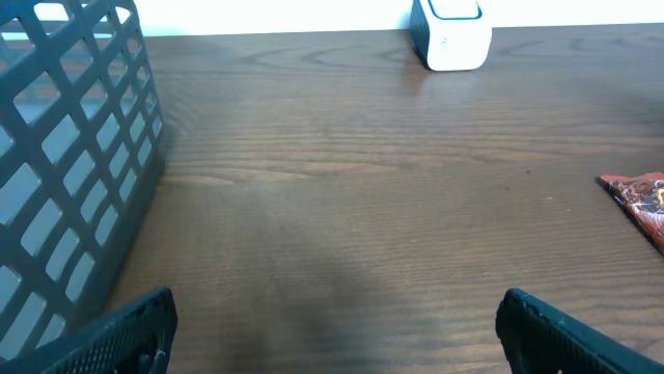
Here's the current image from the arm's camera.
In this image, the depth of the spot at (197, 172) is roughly 31.7cm.
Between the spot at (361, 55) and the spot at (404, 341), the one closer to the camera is the spot at (404, 341).
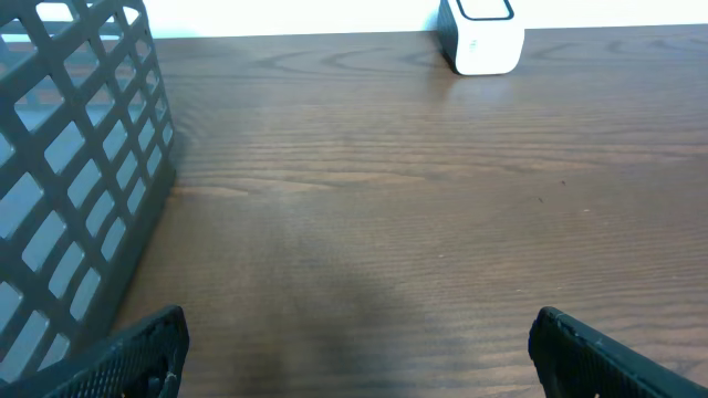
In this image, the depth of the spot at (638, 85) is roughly 46.4cm.
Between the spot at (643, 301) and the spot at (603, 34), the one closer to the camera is the spot at (643, 301).
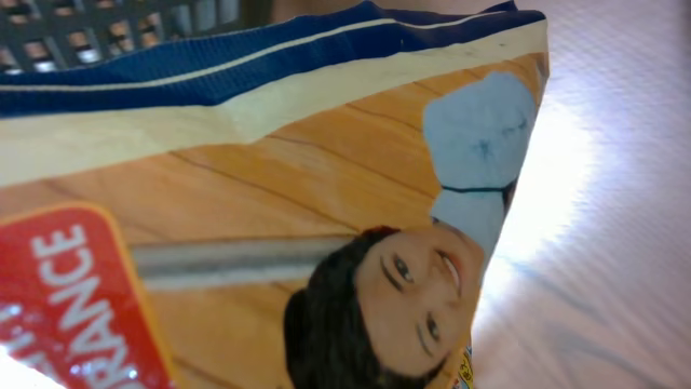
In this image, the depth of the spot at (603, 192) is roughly 18.2cm.
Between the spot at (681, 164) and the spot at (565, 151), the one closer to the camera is the spot at (681, 164).
